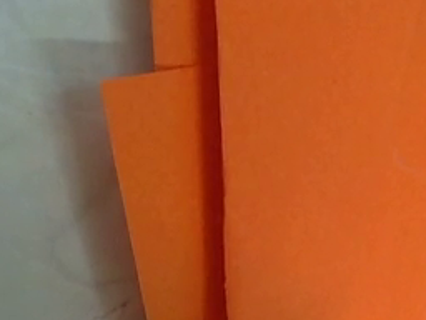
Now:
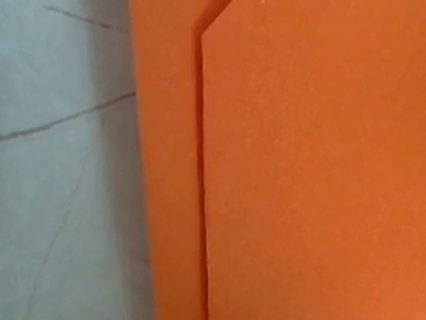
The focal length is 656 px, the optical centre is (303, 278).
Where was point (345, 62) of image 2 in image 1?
out of view
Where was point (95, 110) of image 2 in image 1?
out of view
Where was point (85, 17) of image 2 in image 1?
out of view
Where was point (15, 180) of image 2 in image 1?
out of view
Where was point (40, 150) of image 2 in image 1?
out of view
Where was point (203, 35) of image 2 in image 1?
out of view
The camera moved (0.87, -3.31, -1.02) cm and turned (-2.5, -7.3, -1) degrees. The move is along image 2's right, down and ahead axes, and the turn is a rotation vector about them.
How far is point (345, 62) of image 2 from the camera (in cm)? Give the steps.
Same point in image 1: out of view, so can't triangulate
Estimated depth ~ 8.8 cm
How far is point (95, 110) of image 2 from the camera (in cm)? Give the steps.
Same point in image 1: out of view, so can't triangulate
Estimated depth ~ 7.3 cm
